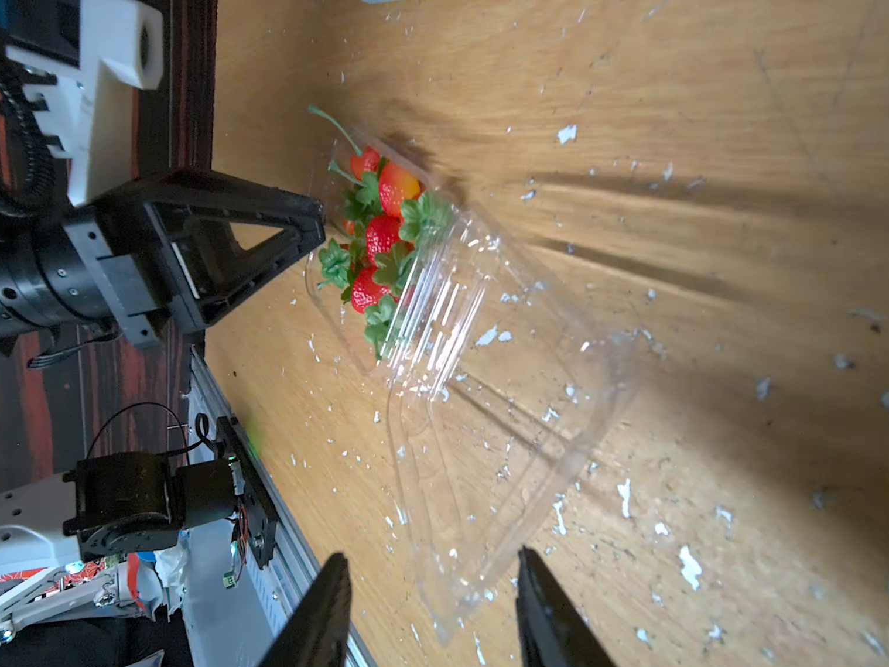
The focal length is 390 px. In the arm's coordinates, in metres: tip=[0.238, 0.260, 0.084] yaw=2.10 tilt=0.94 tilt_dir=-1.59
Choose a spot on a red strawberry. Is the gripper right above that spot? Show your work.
Red strawberry: at (401, 186)
Going straight down, the gripper lands at: (582, 492)
Offset right in the image ~ -0.081 m
Offset up in the image ~ 0.121 m
Image right, in the arm's axes = (cos(yaw), sin(yaw)) = (cos(2.10), sin(2.10)) = (-0.505, 0.863)
Image up, in the arm's axes = (-sin(yaw), cos(yaw)) = (-0.863, -0.505)
Move = offset right * image right + offset up * image up = -0.081 * (-0.505, 0.863) + 0.121 * (-0.863, -0.505) = (-0.064, -0.131) m
Goal = tip + move = (0.238, 0.260) + (-0.064, -0.131) = (0.174, 0.129) m
Distance to move = sqrt((-0.064)**2 + (-0.131)**2) = 0.146 m
Lined up (within 0.02 m)? 0.146 >= 0.02, so no
